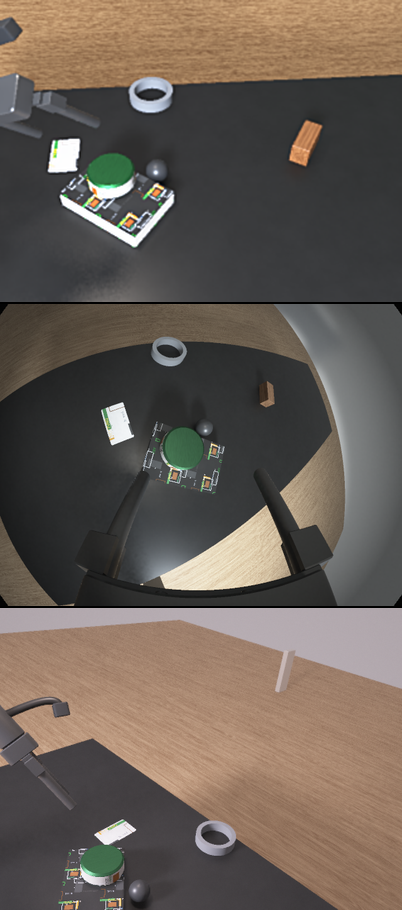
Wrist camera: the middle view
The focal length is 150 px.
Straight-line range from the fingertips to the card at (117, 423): 0.248 meters.
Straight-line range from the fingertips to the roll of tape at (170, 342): 0.412 meters.
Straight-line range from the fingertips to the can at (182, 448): 0.143 meters.
